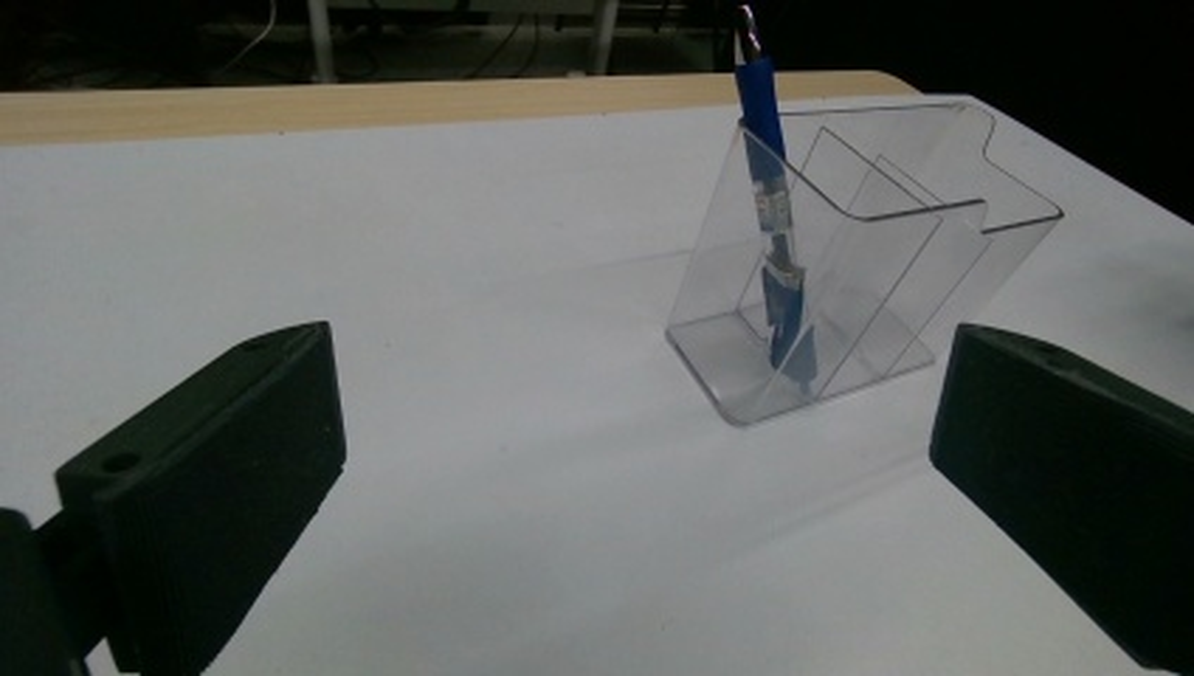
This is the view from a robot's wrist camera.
Looking at the picture, what's the actual width of the holder located at (919, 221)?
A. 145 millimetres B. 74 millimetres
-> A
